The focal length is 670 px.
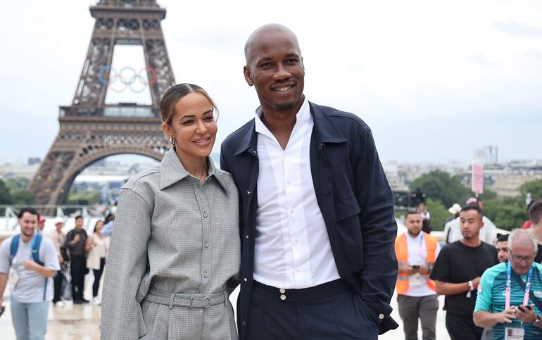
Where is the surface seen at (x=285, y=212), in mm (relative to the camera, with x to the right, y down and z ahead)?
(62, 180, 2844)

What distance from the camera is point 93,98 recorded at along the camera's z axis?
39.8m

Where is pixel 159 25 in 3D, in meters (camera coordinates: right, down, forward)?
(-6.79, -8.78, 40.50)

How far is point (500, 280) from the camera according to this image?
451cm

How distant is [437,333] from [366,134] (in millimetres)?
5883

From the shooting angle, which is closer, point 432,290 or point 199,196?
point 199,196

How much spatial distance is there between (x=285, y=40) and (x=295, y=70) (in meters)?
0.13

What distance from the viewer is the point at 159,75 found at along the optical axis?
3938cm

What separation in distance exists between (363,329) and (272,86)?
3.62 ft

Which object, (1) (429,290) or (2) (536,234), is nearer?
(2) (536,234)

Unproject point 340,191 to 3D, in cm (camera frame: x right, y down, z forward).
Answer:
(30, 9, 286)

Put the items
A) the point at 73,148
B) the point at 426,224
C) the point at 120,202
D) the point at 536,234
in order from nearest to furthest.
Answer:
the point at 120,202 → the point at 536,234 → the point at 426,224 → the point at 73,148

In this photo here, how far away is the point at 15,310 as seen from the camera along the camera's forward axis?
658cm

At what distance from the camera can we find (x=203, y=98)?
9.60 ft

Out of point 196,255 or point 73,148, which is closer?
point 196,255

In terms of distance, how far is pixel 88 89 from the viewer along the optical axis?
1571 inches

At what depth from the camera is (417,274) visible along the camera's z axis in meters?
6.83

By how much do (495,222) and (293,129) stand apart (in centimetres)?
4541

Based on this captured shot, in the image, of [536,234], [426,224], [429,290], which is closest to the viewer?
[536,234]

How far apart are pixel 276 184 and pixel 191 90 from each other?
56 centimetres

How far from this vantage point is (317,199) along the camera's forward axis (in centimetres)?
284

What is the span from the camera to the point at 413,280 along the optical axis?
22.4 feet

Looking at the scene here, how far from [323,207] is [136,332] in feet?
3.03
